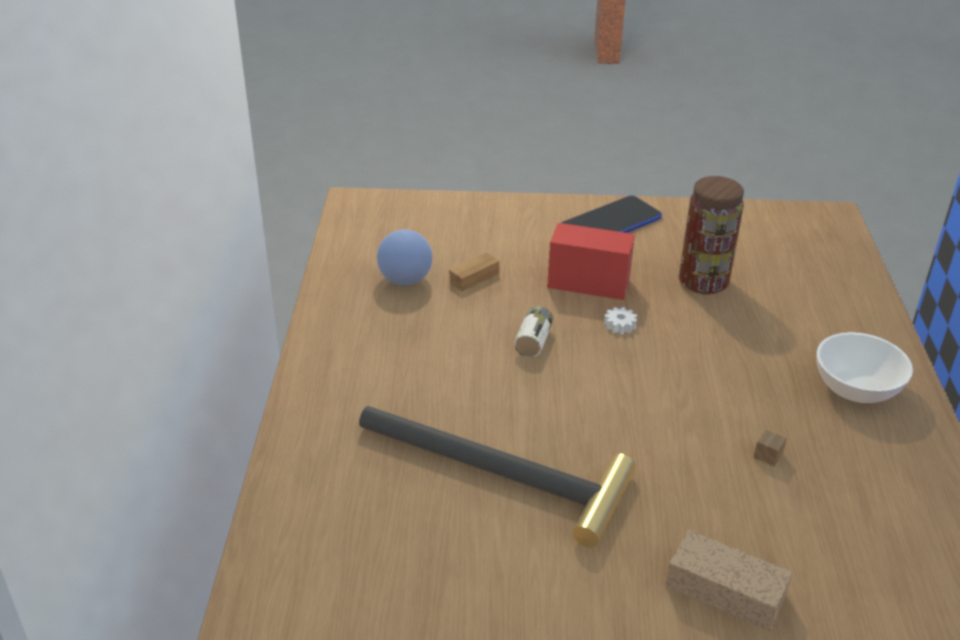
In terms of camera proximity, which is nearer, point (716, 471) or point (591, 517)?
point (591, 517)

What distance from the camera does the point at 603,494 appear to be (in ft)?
3.492

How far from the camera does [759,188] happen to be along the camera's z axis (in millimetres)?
3181

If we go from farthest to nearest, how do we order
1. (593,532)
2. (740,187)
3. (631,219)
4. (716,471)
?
(631,219) → (740,187) → (716,471) → (593,532)

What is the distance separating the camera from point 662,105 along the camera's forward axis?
3.616 metres

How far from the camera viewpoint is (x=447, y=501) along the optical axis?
1090 millimetres

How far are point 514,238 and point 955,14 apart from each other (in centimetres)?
355.0

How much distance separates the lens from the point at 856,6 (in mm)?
4363

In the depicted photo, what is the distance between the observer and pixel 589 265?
135.3cm

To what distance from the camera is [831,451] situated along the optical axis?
1155 millimetres

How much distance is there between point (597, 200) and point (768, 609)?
2.474 ft

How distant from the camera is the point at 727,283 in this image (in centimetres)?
138.1

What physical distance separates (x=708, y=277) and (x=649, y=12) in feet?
10.402

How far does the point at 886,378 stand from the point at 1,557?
93.6 centimetres

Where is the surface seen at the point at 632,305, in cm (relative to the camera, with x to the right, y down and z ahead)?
(19.2, -1.8, 136.3)

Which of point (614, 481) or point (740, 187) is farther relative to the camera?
point (740, 187)

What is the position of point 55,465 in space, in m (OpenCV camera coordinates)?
(-0.355, 0.122, 0.903)
